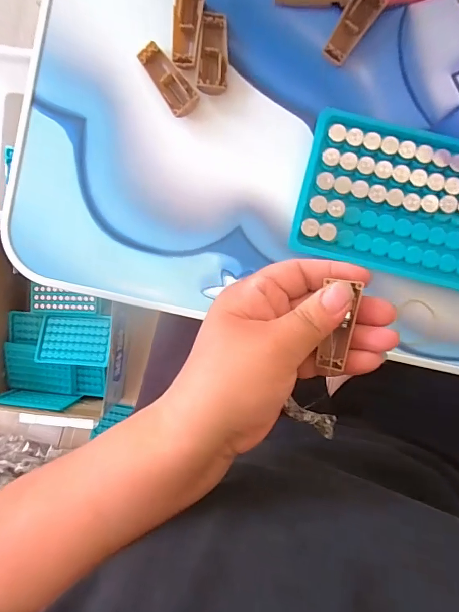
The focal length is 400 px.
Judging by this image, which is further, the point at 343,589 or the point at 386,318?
the point at 386,318

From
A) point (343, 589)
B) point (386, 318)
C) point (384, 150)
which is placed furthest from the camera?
point (384, 150)

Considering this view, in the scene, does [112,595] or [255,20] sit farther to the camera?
[255,20]

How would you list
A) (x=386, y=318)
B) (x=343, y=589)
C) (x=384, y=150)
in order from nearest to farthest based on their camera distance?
(x=343, y=589), (x=386, y=318), (x=384, y=150)

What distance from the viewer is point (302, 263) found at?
22.8cm

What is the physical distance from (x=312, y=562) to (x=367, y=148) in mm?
238

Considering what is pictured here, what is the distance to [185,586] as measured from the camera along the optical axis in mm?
172

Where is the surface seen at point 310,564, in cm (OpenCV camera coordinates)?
(3.7, 11.9, 18.3)

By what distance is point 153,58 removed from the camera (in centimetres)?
26.6

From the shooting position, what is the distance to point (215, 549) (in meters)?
0.188

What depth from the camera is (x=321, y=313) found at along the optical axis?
207 millimetres

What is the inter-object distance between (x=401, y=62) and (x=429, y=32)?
0.088 feet

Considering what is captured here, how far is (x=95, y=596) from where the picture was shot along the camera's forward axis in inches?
7.10

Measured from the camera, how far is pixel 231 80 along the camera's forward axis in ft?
0.892

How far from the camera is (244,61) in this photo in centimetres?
27.1

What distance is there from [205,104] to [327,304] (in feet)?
0.545

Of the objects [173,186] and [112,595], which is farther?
[173,186]

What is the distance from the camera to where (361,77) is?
269 millimetres

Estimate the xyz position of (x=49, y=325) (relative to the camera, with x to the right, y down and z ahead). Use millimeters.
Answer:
(-330, 36, 732)

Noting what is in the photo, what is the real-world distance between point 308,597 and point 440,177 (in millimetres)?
245

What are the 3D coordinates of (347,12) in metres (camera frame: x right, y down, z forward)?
(0.077, -0.192, 0.261)

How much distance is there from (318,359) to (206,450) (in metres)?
0.079

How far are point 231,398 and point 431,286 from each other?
17.0 centimetres
